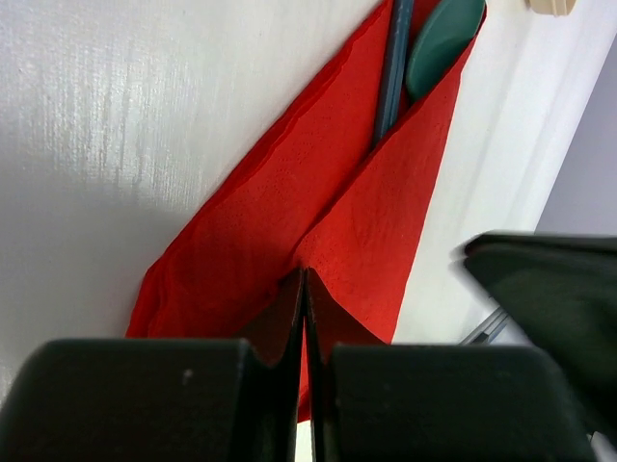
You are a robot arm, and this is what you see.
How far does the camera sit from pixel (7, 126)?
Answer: approximately 6.8 cm
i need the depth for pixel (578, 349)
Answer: approximately 12.4 cm
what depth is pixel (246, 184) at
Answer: approximately 11.5 cm
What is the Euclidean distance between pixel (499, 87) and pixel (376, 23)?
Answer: approximately 15.8 cm
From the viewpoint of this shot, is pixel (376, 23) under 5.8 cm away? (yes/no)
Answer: no
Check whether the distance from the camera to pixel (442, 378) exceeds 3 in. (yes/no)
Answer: no
